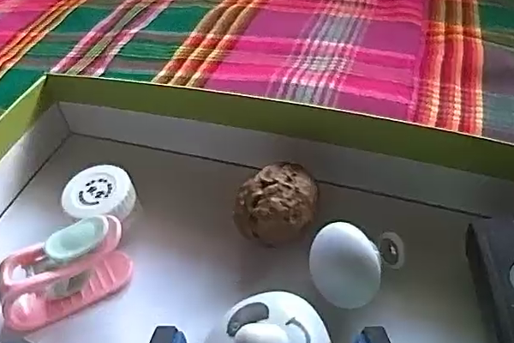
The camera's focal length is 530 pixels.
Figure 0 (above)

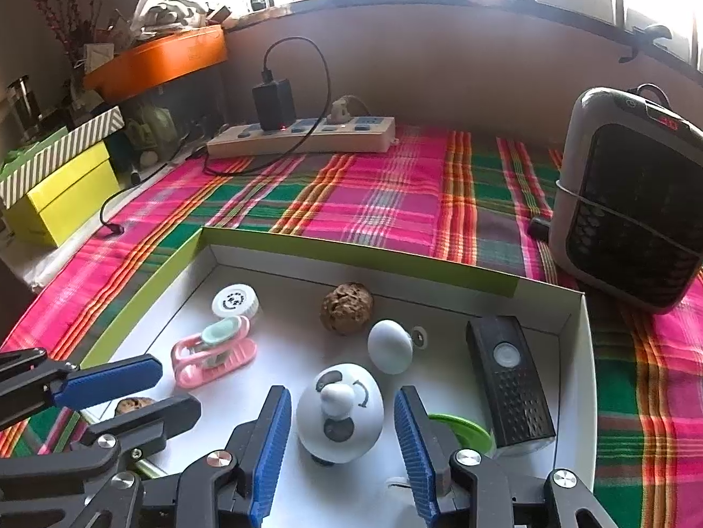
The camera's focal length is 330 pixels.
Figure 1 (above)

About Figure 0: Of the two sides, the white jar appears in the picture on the left.
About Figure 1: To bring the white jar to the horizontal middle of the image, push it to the right.
